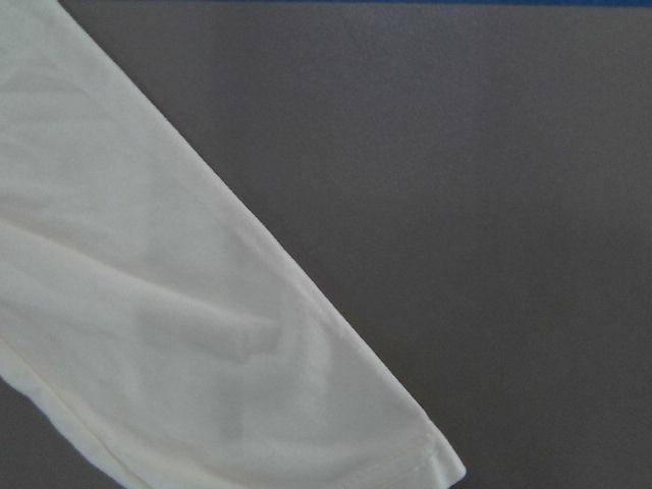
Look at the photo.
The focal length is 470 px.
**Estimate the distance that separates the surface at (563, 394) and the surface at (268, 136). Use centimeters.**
14.6 cm

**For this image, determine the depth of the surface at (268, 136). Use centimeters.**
18.1 cm

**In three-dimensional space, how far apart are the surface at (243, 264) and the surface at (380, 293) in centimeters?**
5.3 cm

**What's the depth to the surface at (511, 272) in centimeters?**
17.4 cm

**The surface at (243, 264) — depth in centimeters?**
18.0 cm

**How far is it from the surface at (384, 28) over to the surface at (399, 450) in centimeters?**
15.8 cm

